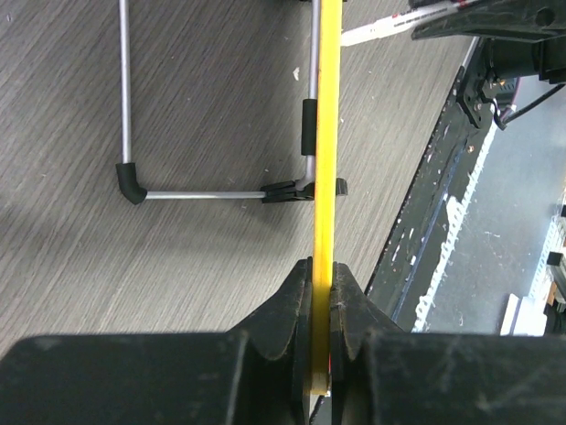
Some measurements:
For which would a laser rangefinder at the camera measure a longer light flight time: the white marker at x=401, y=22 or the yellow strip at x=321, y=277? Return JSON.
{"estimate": "the white marker"}

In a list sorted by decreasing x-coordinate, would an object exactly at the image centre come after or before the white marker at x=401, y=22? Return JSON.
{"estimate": "after"}

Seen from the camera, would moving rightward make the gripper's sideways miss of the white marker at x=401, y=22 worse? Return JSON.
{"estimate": "no"}

